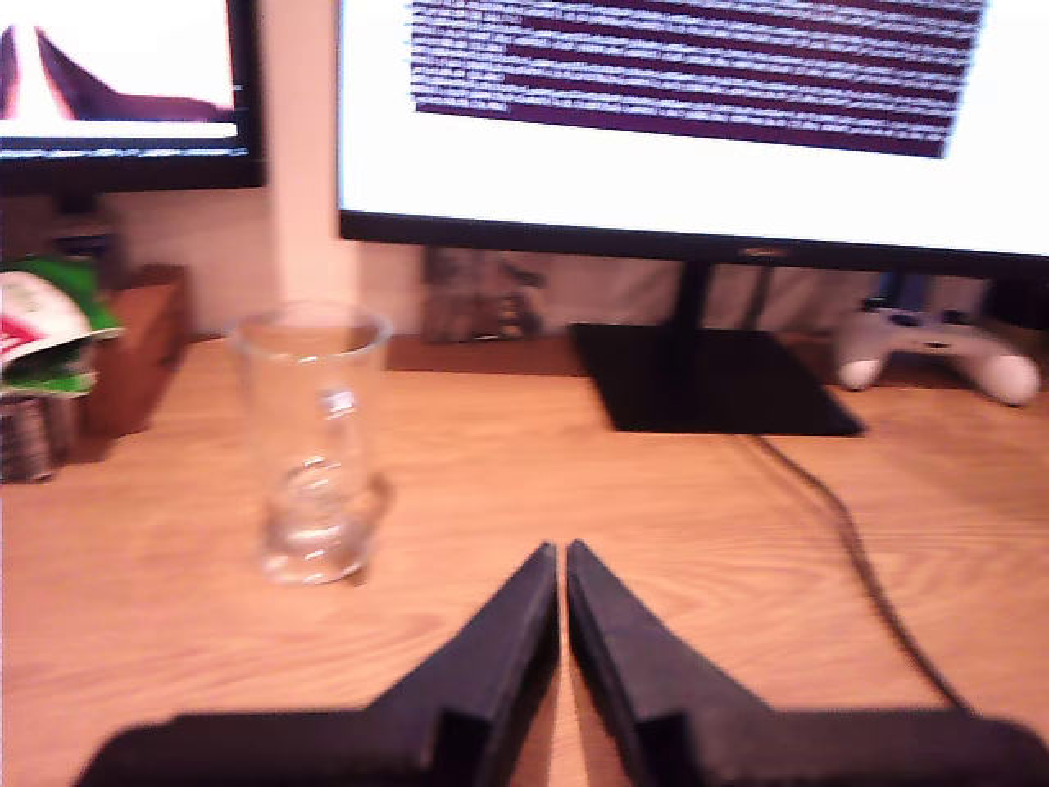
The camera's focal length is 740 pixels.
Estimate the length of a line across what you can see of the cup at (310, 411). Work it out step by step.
Physical size: about 12.6 cm
Opposite edges: (310, 302), (310, 582)
Apparent size = 582 - 302 = 280 px
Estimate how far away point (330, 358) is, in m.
0.28
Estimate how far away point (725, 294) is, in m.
0.69
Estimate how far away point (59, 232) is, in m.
0.51
